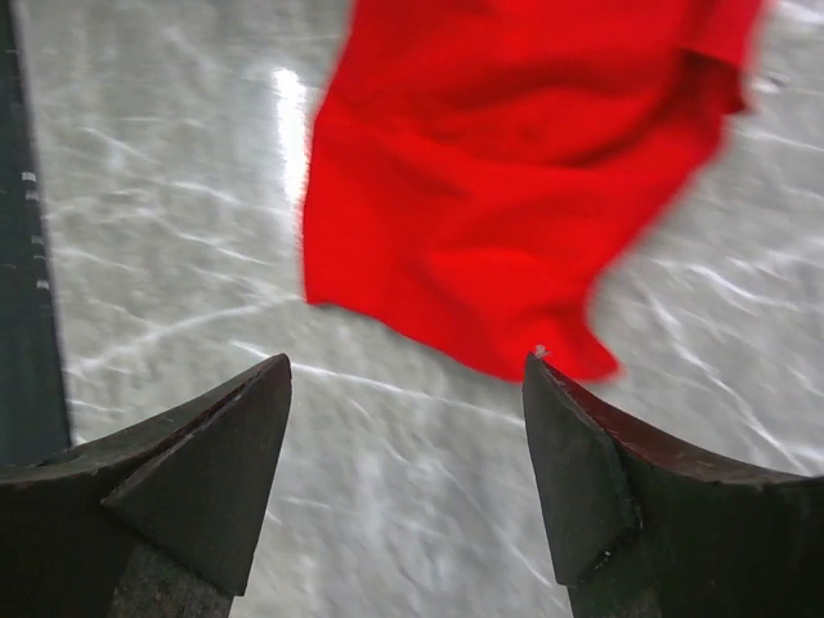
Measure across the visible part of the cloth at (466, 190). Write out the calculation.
True span ≈ 18.6 cm
Edge pixels: (307, 190), (677, 190)
Apparent span = 677 - 307 = 370 px
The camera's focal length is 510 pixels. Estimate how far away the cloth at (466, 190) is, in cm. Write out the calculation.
Distance from the camera = focal length · true span / apparent span = 510 · 18.6 / 370 = 25.6 cm
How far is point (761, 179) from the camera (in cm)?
27.0
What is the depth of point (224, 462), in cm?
10.1
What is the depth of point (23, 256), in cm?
29.5
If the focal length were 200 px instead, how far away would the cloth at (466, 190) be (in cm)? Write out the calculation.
Distance from the camera = focal length · true span / apparent span = 200 · 18.6 / 370 = 10.1 cm
